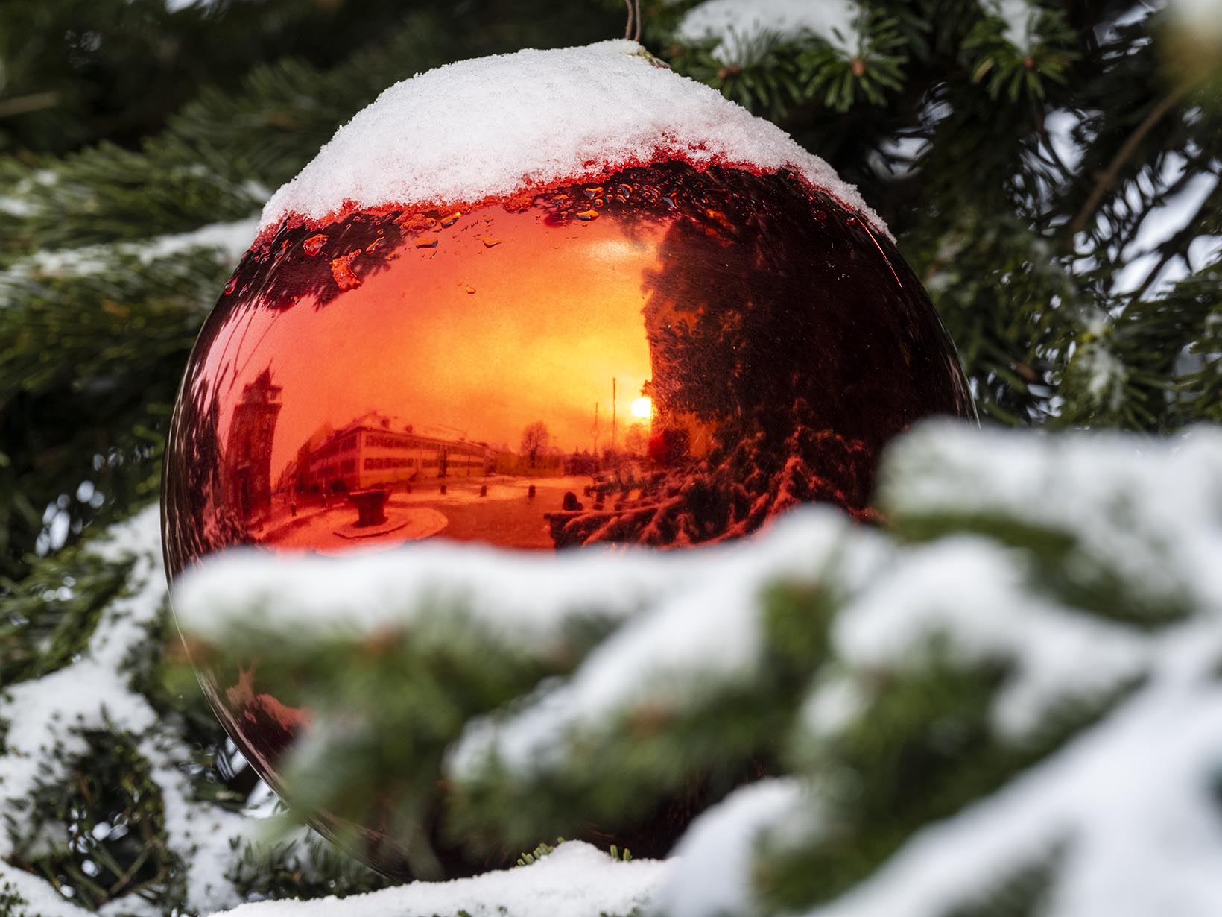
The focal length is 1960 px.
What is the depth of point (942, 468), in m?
0.36
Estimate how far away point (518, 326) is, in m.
0.51
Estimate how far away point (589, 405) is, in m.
0.50
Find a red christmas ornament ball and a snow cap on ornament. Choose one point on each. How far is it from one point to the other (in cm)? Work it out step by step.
Red christmas ornament ball: at (546, 381), depth ≈ 50.0 cm
Snow cap on ornament: at (537, 134), depth ≈ 54.0 cm
Difference in the image plane ≈ 6.9 cm
Depth difference = 54.0 - 50.0 = 4.0 cm
Distance = sqrt(difference in the image plane^2 + depth difference^2) = sqrt(6.9^2 + 4.0^2) = 8.0 cm
